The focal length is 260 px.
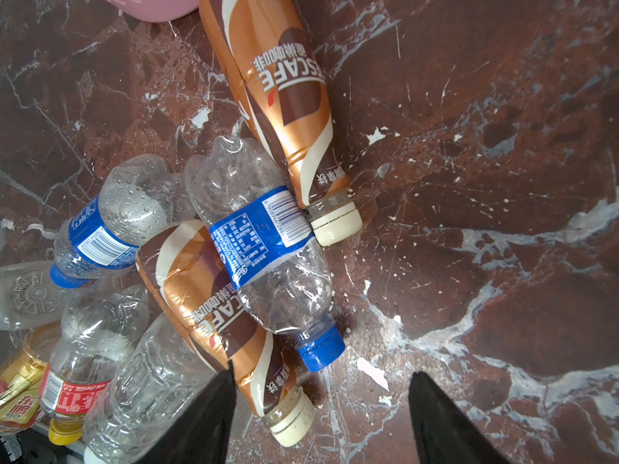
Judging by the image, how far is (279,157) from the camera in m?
0.17

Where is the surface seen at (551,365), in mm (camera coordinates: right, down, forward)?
(143, 74, 148)

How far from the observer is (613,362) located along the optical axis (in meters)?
0.14

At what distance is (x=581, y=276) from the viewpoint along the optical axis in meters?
0.14

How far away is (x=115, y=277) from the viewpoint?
0.792 ft

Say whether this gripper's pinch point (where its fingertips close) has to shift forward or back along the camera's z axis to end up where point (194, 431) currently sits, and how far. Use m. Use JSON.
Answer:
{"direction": "back", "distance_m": 0.027}

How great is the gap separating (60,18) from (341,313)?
42.8 cm

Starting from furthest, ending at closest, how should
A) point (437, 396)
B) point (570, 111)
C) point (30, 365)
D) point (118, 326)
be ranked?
1. point (30, 365)
2. point (118, 326)
3. point (570, 111)
4. point (437, 396)

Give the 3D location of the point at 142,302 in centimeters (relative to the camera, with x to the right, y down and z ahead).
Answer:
(-15.2, 6.0, 24.4)

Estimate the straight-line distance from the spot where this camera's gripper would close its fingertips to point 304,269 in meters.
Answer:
0.09

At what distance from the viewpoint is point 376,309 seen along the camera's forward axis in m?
0.18

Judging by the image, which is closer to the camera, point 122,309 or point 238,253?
point 238,253

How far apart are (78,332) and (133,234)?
3.56 inches

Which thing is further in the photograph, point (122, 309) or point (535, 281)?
point (122, 309)

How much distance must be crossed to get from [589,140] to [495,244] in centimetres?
7.1

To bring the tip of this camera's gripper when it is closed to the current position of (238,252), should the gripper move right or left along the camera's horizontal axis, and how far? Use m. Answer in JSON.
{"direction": "left", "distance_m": 0.047}

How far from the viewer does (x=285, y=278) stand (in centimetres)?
18.1

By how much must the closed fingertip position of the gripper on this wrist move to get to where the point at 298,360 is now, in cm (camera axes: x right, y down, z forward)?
(-1.1, 4.5, 11.5)

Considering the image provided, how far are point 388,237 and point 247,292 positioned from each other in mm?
102

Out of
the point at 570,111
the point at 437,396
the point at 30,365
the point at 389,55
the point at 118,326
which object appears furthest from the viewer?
the point at 30,365

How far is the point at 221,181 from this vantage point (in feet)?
0.57

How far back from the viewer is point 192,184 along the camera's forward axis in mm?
171

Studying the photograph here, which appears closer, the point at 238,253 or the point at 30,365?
the point at 238,253

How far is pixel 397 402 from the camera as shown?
181mm

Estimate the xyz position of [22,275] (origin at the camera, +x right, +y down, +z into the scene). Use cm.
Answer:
(-27.3, 3.9, 25.9)

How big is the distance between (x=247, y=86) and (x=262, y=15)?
35mm

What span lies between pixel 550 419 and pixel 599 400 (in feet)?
0.09
